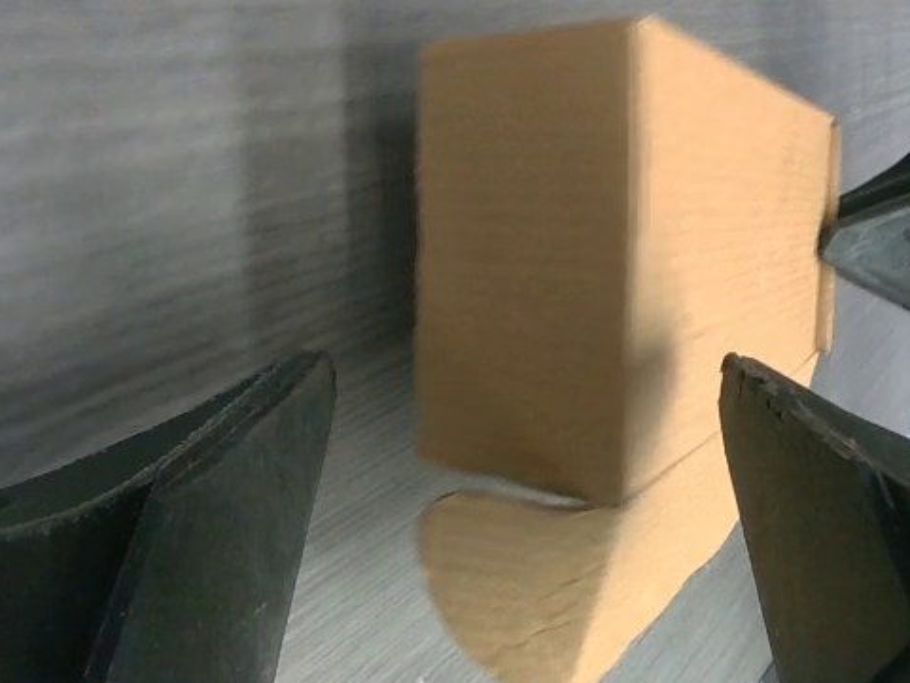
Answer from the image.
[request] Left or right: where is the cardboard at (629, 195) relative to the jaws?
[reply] right
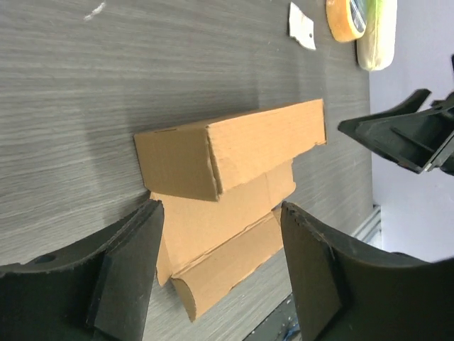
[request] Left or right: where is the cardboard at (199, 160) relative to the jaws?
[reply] left
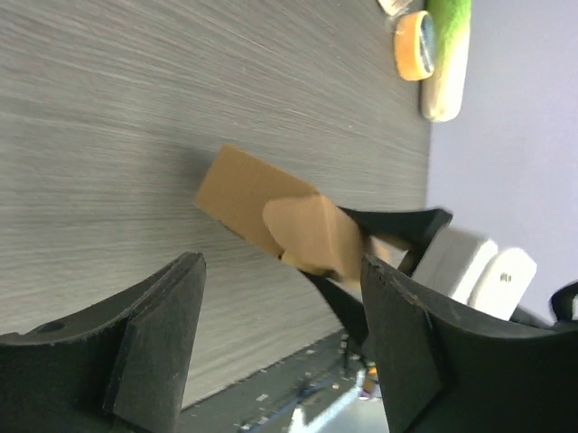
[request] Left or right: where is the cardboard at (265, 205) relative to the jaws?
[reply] left
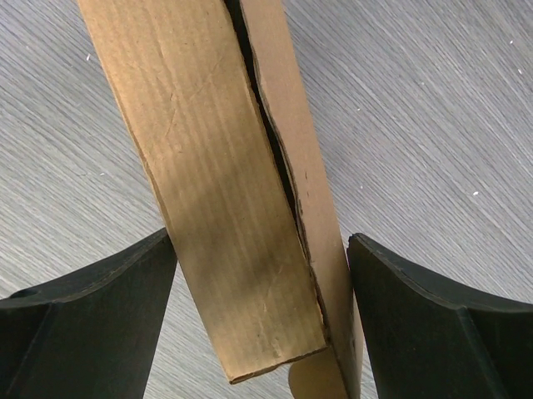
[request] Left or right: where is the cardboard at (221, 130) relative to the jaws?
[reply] left
